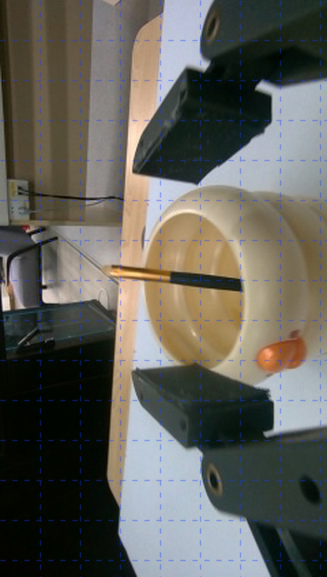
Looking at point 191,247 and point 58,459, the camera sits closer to point 191,247.
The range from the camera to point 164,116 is 83 millimeters.
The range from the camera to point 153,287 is 183 millimeters.
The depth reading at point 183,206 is 144 millimeters.
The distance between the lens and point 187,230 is 170 millimeters.
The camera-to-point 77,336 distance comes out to 1677 millimeters.
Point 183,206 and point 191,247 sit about 45 millimeters from each other.
